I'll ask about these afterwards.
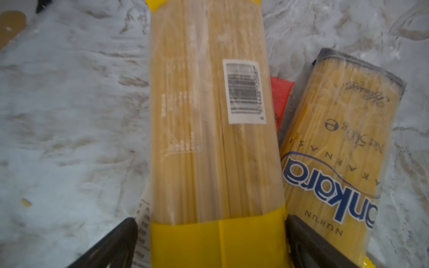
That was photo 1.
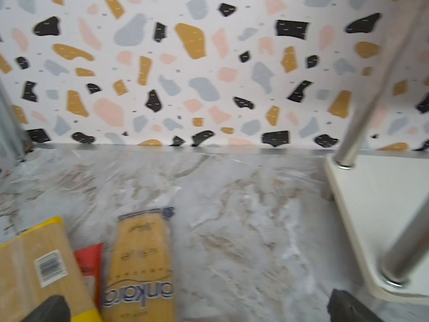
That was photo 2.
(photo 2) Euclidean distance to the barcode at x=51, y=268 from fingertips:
25.4 cm.
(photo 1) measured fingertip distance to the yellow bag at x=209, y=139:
5.3 cm.
